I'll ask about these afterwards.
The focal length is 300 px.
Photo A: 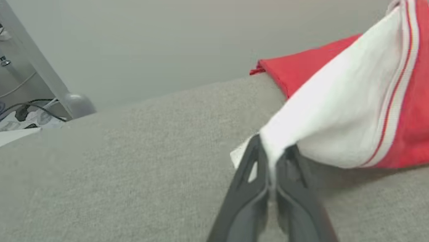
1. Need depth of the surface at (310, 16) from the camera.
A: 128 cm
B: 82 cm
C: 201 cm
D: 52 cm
D: 52 cm
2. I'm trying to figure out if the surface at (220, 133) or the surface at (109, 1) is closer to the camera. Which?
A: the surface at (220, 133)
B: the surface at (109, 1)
A: the surface at (220, 133)
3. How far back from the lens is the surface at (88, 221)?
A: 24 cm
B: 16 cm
A: 24 cm
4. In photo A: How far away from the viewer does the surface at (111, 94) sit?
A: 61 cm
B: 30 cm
A: 61 cm
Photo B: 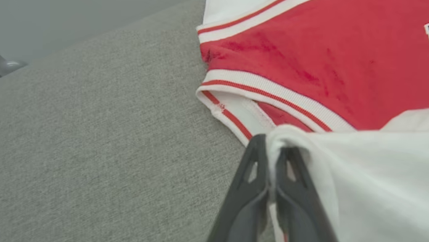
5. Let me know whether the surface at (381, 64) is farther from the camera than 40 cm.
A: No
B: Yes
A: No
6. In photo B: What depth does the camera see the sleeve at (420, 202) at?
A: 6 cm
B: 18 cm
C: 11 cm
C: 11 cm
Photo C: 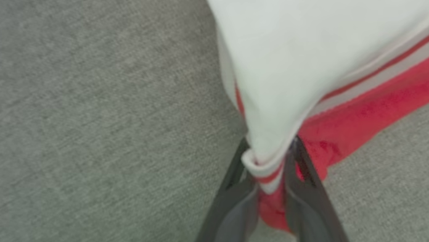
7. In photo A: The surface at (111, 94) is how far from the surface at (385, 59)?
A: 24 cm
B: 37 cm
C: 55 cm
C: 55 cm
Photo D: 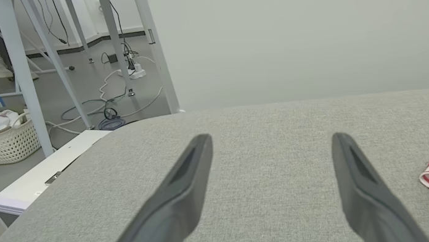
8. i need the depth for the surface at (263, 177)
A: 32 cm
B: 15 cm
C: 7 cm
A: 32 cm
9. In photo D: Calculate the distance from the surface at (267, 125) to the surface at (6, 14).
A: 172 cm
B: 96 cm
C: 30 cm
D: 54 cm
B: 96 cm
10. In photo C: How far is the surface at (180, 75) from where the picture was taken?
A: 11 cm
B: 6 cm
A: 11 cm
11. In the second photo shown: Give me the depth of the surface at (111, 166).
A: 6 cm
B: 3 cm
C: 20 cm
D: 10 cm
C: 20 cm
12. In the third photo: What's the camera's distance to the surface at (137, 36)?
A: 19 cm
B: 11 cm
B: 11 cm
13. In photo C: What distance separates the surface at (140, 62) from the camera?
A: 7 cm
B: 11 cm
B: 11 cm
